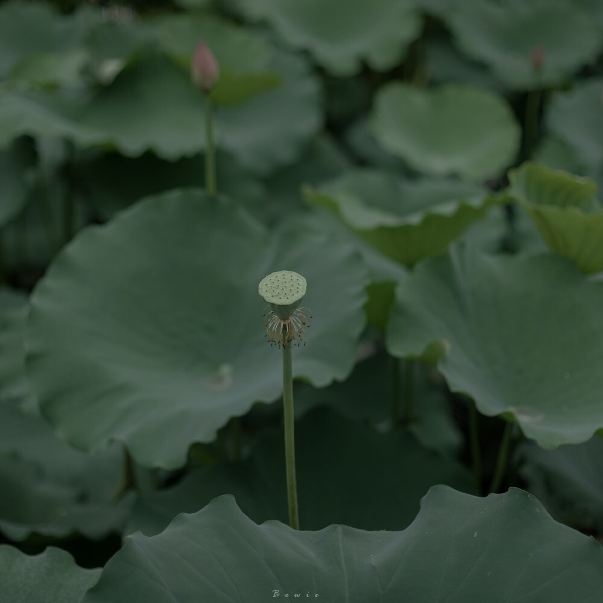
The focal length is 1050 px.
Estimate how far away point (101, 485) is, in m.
1.958
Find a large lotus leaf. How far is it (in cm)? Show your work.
Position in the image: (319, 475)
Endpoints: (138, 501), (467, 470)
Apparent size = sqrt((467 - 138)^2 + (501 - 470)^2) = 330 px
Physical size ≈ 49.9 cm
Depth = focal length * physical size / apparent size = 1050 * 49.9 / 330 = 158.8 cm
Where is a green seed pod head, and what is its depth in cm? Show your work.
Position in the image: (283, 292)
Endpoints: (283, 270), (283, 319)
Apparent size = 319 - 270 = 49 px
Physical size ≈ 5.4 cm
Depth = focal length * physical size / apparent size = 1050 * 5.4 / 49 = 115.7 cm
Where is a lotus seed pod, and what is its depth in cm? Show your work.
Position in the image: (284, 307)
Endpoints: (281, 270), (288, 345)
Apparent size = sqrt((288 - 281)^2 + (345 - 270)^2) = 75 px
Physical size ≈ 8.3 cm
Depth = focal length * physical size / apparent size = 1050 * 8.3 / 75 = 116.2 cm
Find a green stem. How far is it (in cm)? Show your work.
Position in the image: (290, 434)
Endpoints: (286, 345), (293, 528)
Apparent size = sqrt((293 - 286)^2 + (528 - 345)^2) = 183 px
Physical size ≈ 22.1 cm
Depth = focal length * physical size / apparent size = 1050 * 22.1 / 183 = 126.8 cm
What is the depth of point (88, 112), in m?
2.196
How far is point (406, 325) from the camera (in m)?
1.590
